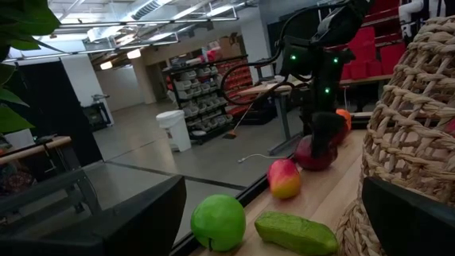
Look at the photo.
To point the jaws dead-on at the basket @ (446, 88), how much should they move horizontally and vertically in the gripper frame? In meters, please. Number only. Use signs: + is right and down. [+0.128, -0.031]
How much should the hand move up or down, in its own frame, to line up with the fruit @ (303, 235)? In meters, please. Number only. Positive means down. +0.172
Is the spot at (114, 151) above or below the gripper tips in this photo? above
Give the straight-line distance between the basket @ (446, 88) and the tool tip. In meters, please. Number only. 0.161
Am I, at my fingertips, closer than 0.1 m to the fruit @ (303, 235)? nope
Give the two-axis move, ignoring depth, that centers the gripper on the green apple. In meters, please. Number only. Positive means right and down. [-0.066, +0.170]
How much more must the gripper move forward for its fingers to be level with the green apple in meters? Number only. 0.216
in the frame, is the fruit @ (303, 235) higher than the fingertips nope
